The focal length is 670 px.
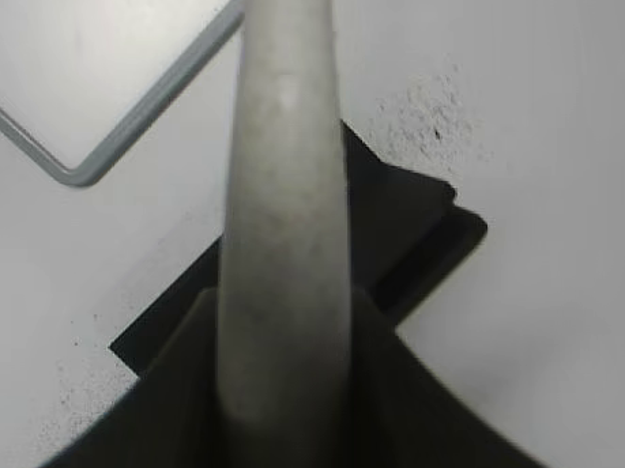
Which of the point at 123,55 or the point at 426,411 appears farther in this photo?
the point at 123,55

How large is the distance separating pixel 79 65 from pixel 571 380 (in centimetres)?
28.3

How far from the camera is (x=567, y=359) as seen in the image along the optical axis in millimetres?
343

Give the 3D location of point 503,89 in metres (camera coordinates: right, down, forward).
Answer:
(0.091, -0.069, 0.320)

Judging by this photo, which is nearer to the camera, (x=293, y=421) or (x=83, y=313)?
(x=293, y=421)

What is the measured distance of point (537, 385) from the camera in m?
0.344

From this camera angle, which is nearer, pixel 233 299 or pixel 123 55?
pixel 233 299

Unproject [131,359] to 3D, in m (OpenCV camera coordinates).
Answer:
(-0.088, 0.061, 0.327)

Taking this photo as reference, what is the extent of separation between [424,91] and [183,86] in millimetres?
114

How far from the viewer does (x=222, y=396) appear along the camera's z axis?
0.083 meters

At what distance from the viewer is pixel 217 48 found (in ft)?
1.004

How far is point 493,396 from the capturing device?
1.128 ft

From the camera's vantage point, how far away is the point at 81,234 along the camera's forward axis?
318 millimetres

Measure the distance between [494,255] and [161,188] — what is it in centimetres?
16.6

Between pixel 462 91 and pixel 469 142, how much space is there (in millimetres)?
24

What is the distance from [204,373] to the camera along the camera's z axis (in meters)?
0.089

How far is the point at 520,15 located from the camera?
0.315 metres
